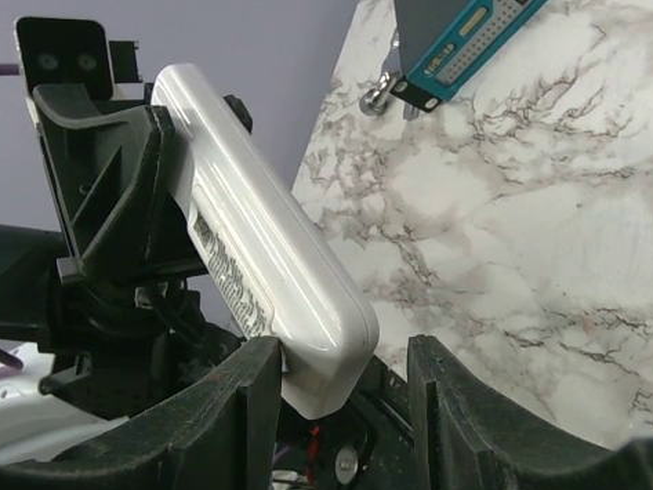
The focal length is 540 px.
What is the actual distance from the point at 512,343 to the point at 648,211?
10.2 centimetres

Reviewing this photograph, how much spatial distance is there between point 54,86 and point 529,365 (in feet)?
0.910

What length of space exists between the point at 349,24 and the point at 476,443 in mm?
704

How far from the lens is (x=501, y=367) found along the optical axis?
0.308m

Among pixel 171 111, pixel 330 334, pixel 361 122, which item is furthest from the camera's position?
pixel 361 122

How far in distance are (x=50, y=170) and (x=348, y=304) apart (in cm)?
18.5

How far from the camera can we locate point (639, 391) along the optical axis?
9.12 inches

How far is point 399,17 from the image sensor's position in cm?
45.4

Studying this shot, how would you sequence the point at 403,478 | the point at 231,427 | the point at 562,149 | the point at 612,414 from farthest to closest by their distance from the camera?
the point at 403,478 → the point at 562,149 → the point at 612,414 → the point at 231,427

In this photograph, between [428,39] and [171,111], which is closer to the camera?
[171,111]

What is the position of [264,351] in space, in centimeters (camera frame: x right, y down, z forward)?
(-1.5, 2.5, 13.0)

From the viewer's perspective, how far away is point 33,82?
0.283 metres

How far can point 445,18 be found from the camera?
0.389m

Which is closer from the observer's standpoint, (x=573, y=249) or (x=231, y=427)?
(x=231, y=427)

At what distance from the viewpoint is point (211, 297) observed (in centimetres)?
73.6

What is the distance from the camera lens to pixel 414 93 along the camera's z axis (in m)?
0.433

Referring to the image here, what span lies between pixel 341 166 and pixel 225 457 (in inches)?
19.79

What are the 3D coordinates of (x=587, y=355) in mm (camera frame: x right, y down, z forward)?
(132, 55, 261)

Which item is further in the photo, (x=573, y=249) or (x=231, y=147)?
(x=573, y=249)

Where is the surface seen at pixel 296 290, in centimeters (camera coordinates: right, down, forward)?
(-0.8, 1.2, 14.3)

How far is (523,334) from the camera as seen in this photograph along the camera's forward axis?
0.300 m

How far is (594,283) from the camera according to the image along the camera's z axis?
0.270 meters

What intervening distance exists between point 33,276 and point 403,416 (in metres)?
0.254
